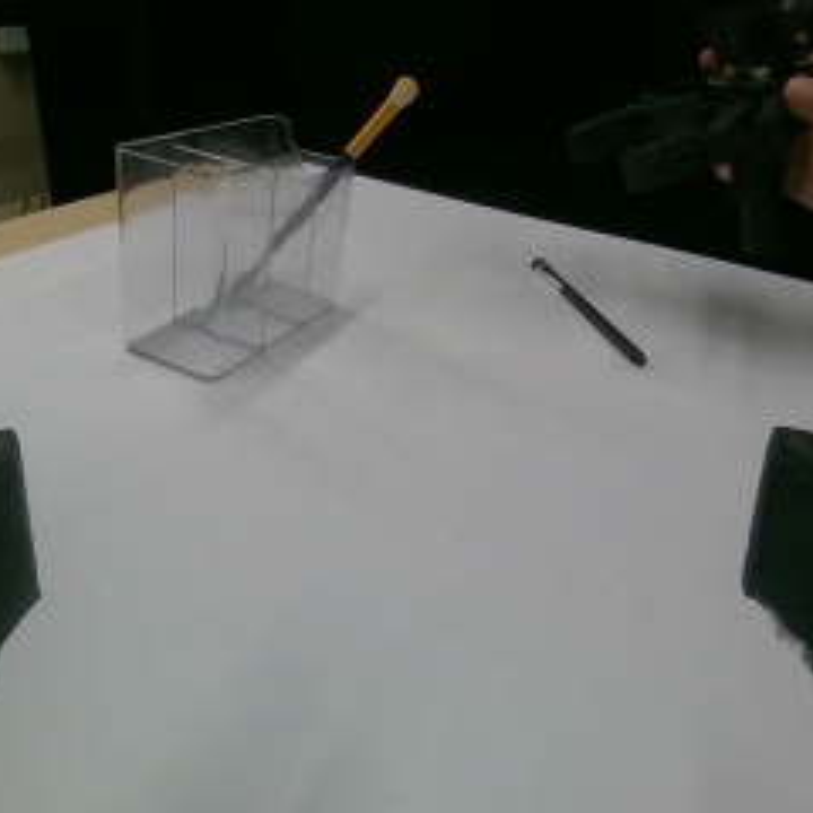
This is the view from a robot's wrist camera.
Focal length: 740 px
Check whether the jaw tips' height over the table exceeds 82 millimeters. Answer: Yes
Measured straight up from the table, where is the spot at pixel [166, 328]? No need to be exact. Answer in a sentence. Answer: Its height is 20 millimeters.
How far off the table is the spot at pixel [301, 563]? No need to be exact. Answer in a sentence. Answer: Its height is 0 millimeters.
